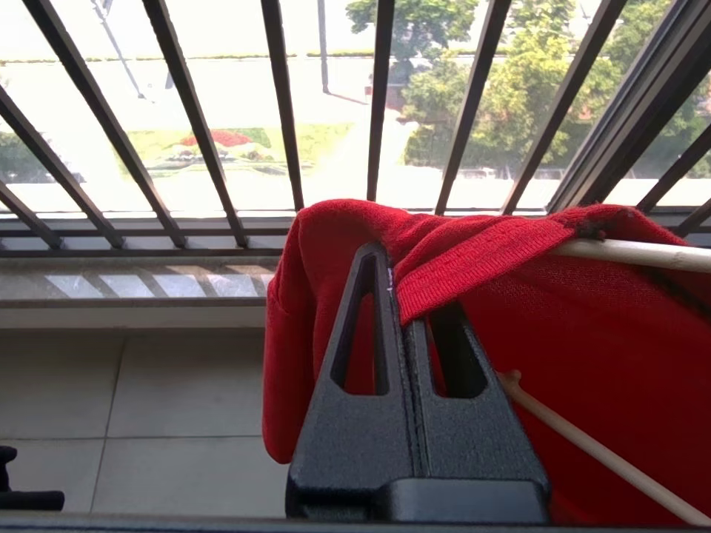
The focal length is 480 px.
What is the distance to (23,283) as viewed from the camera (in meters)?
1.014

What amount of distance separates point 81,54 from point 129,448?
2.960 ft

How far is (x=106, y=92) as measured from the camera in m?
0.696

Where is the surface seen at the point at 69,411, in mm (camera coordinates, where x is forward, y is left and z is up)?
(1177, 710, -359)

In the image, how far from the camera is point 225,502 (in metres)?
1.100

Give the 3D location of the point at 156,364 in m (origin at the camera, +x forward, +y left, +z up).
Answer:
(1.236, 0.514, -0.254)

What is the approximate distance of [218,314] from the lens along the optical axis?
3.508 feet

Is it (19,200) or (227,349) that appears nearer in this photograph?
(19,200)

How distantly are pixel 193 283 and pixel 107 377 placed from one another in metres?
0.434

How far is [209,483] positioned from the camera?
1120mm

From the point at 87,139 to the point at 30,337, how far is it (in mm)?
720

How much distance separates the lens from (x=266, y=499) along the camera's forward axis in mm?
1106

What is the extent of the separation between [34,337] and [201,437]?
0.518m

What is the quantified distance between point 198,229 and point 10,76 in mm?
385

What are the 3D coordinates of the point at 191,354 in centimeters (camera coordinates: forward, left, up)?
(124.7, 42.7, -22.9)

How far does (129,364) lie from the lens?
1233 millimetres

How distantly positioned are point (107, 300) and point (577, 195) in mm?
981

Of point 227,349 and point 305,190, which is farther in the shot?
point 227,349

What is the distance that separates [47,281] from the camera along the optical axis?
101.7 cm

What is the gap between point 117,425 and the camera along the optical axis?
1.172 meters
